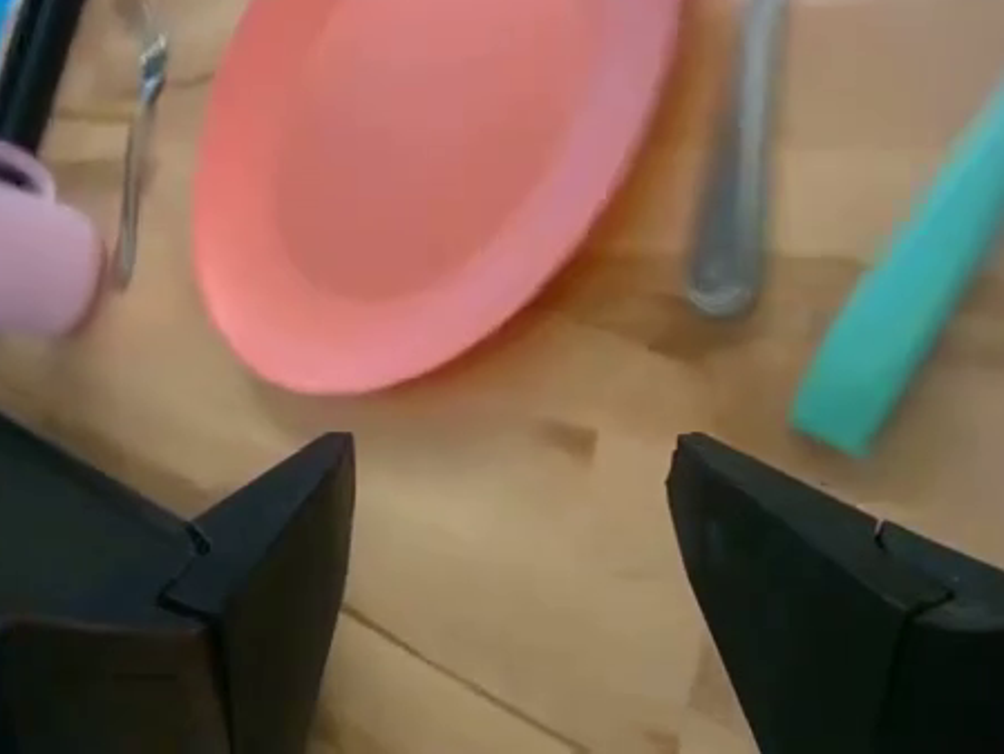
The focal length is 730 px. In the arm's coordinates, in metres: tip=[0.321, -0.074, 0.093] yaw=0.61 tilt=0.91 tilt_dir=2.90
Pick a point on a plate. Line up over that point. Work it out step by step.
Plate: pixel (443, 151)
Going straight down, the gripper lands at: (766, 506)
Error right in the picture ≈ -0.106 m
Error up in the picture ≈ 0.140 m
Picture right, in the arm's axes = (cos(yaw), sin(yaw)) = (cos(0.61), sin(0.61)) = (0.820, 0.573)
Picture up, in the arm's axes = (-sin(yaw), cos(yaw)) = (-0.573, 0.820)
Move = error right · picture right + error up · picture up = -0.106 · (0.820, 0.573) + 0.140 · (-0.573, 0.820) = (-0.167, 0.054) m
New position = tip + move = (0.321, -0.074) + (-0.167, 0.054) = (0.154, -0.020) m
Length of the move = √((-0.167)² + 0.054²) = 0.176 m
Lined up to begin with (within 0.02 m)? 0.176 ≥ 0.02, so no
